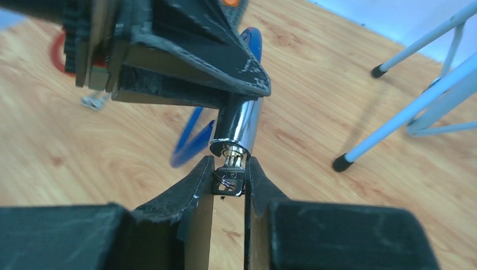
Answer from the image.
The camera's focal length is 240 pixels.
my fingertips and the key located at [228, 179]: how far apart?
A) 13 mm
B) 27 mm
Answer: B
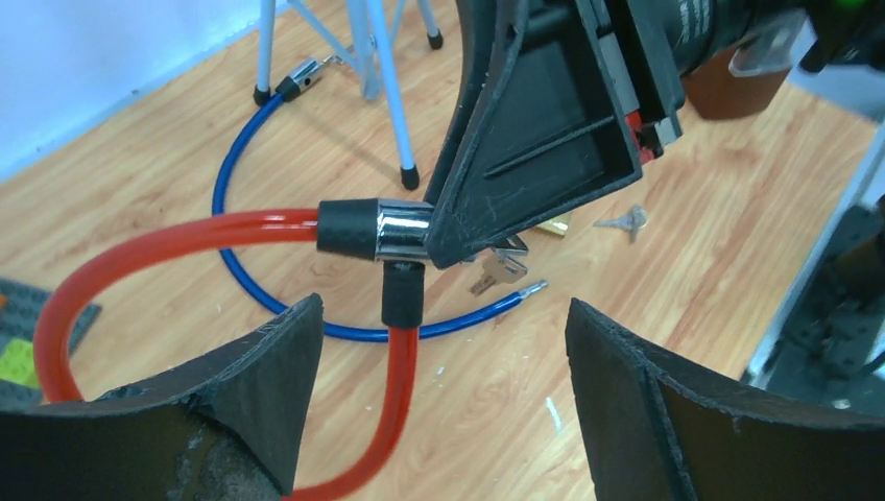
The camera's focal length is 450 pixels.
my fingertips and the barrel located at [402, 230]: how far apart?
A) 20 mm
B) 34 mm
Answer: B
